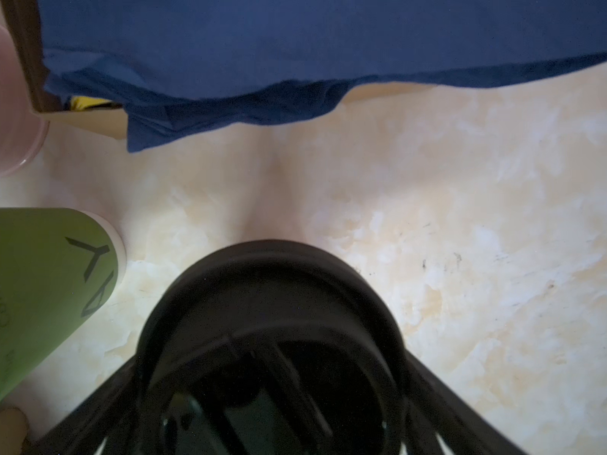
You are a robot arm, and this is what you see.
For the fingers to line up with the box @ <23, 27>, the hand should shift 10.4 cm left.
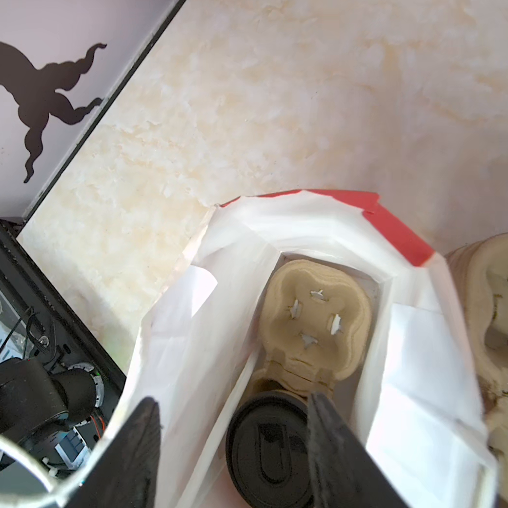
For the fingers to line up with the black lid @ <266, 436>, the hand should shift 2.7 cm right.
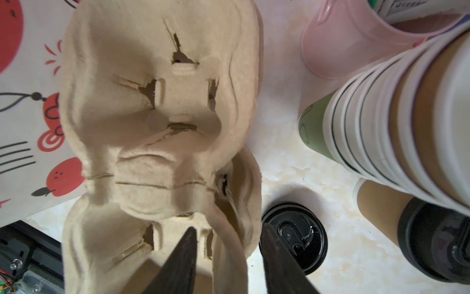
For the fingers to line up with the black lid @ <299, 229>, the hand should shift 10.0 cm right.
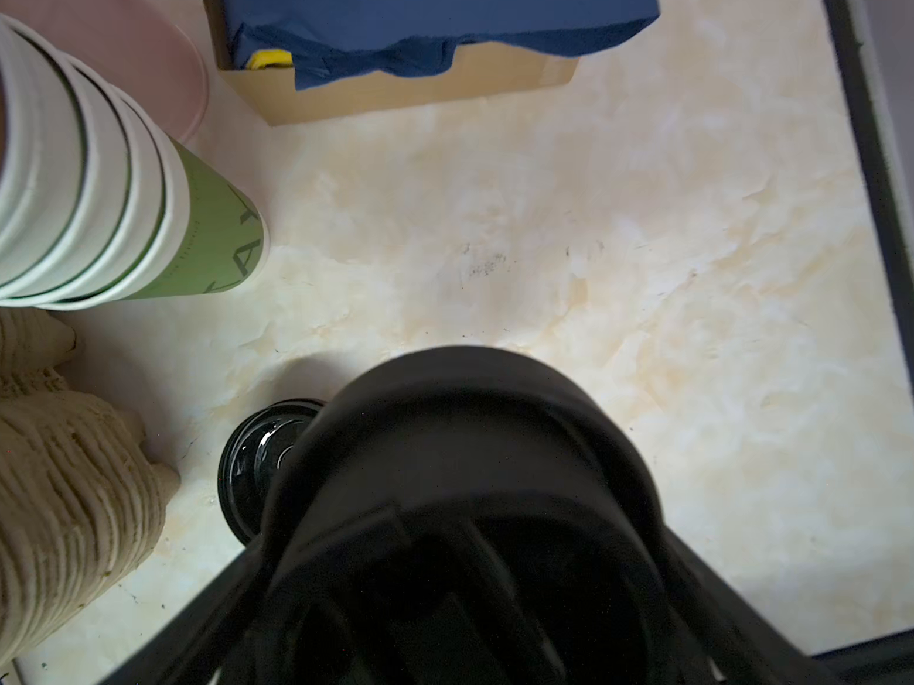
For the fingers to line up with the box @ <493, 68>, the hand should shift 1.4 cm right.
